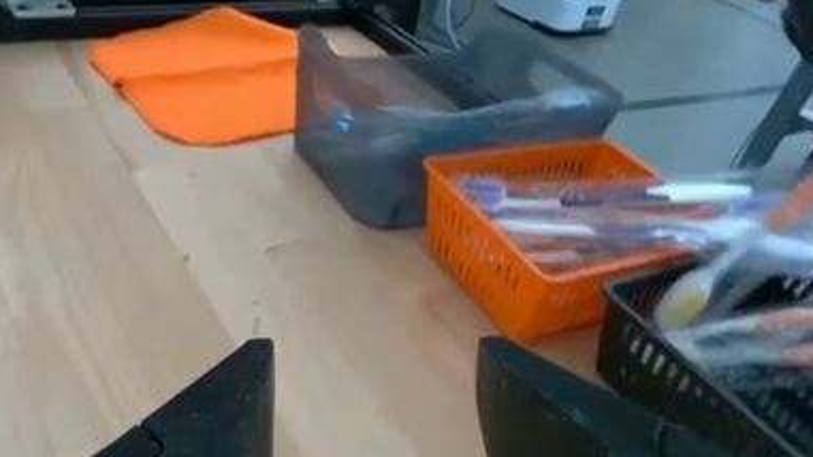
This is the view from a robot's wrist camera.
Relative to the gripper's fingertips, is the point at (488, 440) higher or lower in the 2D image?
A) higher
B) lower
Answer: B) lower
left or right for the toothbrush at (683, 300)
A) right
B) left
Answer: A) right
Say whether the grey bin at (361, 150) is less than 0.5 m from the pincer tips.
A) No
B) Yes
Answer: B) Yes
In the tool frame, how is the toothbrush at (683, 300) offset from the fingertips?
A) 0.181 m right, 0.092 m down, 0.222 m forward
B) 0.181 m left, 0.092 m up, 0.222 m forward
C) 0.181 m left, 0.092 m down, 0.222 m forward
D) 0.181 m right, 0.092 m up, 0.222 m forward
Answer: A) 0.181 m right, 0.092 m down, 0.222 m forward
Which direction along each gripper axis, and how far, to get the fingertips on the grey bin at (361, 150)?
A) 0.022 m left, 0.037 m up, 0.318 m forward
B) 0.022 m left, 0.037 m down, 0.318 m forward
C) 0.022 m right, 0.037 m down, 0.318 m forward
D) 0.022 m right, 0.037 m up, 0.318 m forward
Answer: C) 0.022 m right, 0.037 m down, 0.318 m forward
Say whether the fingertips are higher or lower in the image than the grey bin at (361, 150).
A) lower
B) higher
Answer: A) lower
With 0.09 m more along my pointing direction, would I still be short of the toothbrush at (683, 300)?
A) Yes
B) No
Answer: A) Yes
